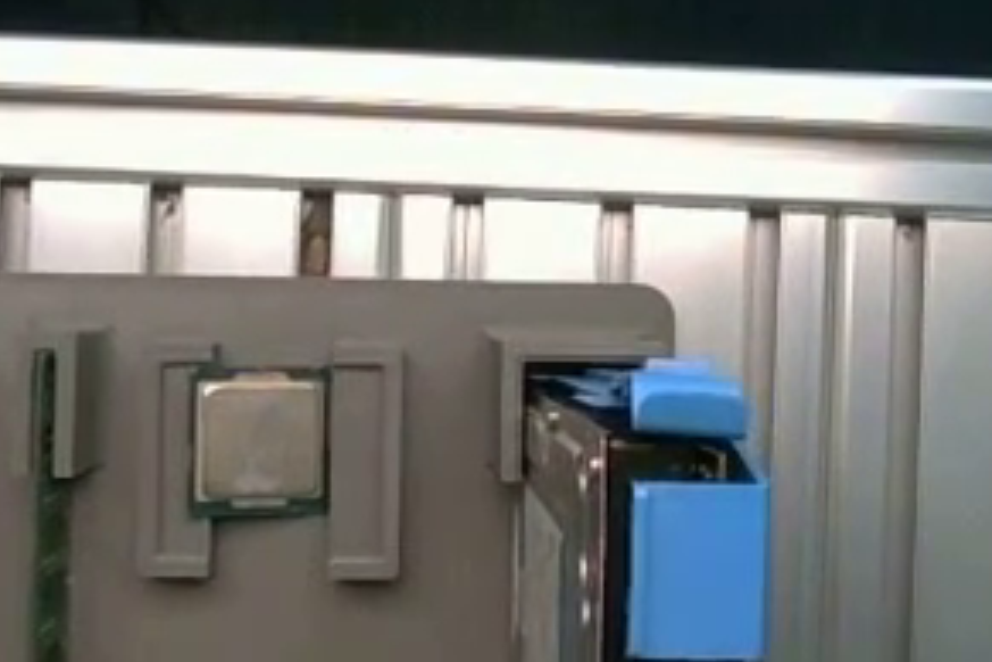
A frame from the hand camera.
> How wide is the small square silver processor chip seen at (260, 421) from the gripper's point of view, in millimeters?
32
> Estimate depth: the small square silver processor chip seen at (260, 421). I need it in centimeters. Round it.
34
